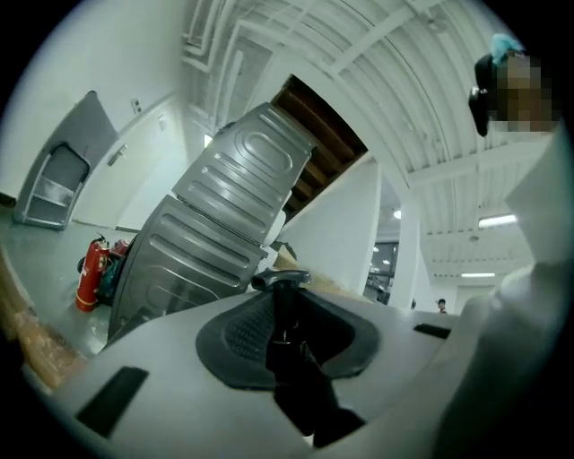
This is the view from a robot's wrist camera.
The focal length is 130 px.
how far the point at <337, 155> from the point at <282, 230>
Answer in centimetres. It comes to 164.2 cm.
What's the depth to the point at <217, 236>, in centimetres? Depth: 52.8 cm.
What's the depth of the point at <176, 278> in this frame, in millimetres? Close to 425 mm.
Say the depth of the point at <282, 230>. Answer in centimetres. I'd estimate 265.0 cm.
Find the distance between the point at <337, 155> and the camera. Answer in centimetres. I'd say 164.6 cm.
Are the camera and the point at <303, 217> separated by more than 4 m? No
